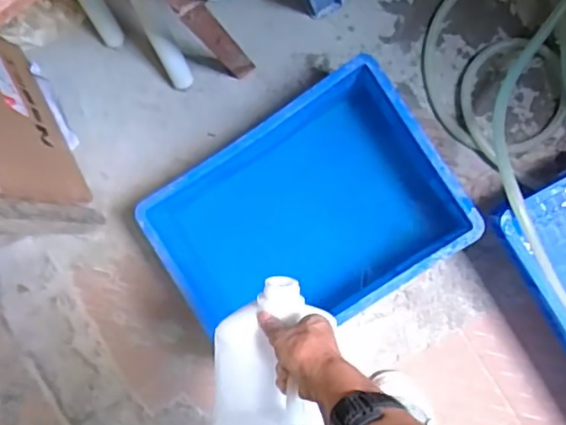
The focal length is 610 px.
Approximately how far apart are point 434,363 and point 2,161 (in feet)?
2.751

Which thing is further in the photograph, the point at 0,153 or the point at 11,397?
the point at 11,397

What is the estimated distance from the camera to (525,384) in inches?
42.74

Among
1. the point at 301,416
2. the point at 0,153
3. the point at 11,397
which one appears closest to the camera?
the point at 301,416

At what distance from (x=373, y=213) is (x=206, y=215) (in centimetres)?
30.9

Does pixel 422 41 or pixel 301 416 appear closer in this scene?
pixel 301 416

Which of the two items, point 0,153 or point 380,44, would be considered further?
point 380,44

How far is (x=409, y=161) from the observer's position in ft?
3.541

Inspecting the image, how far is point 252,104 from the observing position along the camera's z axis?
3.901 feet

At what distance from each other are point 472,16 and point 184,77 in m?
0.554

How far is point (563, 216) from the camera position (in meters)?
1.072

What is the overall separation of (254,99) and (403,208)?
36.1 centimetres

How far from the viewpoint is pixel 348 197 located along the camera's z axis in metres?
1.125

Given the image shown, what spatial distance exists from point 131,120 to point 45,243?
30.8 centimetres

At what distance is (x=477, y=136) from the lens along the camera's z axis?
1.101 m

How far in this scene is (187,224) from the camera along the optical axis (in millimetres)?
1125

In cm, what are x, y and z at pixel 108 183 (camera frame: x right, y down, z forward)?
(-34.7, -5.8, 122.2)

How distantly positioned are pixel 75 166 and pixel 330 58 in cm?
53.3

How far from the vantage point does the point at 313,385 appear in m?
0.521

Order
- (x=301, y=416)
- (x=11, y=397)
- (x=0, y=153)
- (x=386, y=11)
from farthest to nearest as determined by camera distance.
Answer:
(x=11, y=397) > (x=386, y=11) > (x=0, y=153) > (x=301, y=416)

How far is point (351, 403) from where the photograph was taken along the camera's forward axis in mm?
458

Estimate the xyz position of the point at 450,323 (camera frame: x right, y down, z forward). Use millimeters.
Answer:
(313, 207, 1120)

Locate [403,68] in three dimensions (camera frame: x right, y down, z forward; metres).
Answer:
(0.228, -0.271, 1.131)
